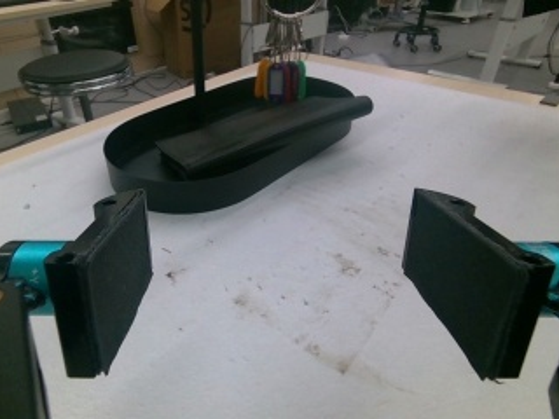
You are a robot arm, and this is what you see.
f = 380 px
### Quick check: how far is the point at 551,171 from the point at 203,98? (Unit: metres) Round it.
0.35

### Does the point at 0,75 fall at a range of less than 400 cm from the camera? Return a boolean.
True

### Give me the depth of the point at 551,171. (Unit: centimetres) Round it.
37

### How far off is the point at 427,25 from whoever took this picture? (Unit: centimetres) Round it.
347

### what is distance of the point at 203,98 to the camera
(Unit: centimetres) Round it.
42

